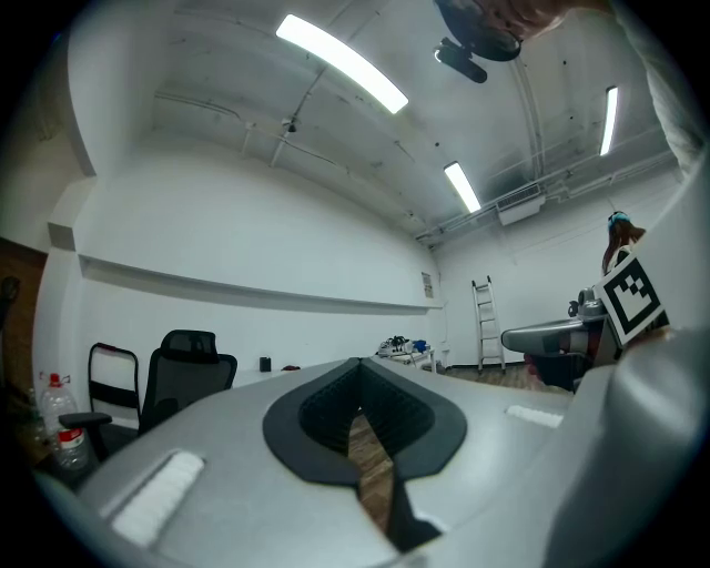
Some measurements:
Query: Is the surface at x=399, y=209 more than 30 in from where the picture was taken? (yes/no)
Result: Yes
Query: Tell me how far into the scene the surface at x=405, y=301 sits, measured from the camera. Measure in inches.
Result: Looks like 56.1 in.
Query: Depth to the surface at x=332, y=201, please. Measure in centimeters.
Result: I'd estimate 117.8 cm.
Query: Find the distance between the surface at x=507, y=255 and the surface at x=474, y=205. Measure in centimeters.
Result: I get 111.4 cm.
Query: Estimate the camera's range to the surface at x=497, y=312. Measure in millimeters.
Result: The depth is 2172 mm.
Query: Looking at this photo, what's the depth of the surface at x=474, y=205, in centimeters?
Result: 190.9 cm.
